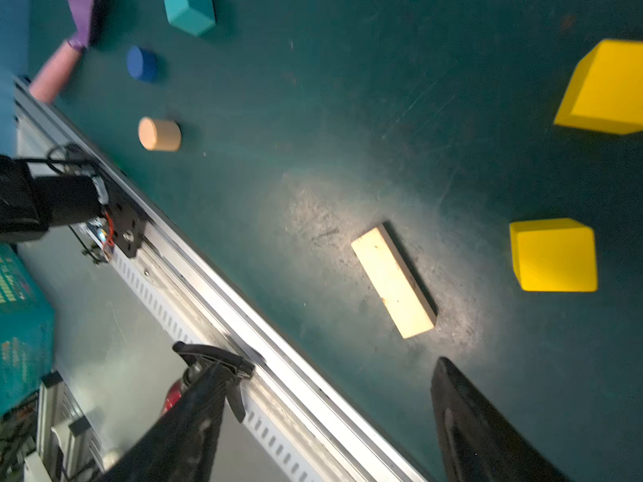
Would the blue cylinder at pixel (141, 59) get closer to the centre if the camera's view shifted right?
no
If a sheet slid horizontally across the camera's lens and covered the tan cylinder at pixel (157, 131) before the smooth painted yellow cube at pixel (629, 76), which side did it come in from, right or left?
left
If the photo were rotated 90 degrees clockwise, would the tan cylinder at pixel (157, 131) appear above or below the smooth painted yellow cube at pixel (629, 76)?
above
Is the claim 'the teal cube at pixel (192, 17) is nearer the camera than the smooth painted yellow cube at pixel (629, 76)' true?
no
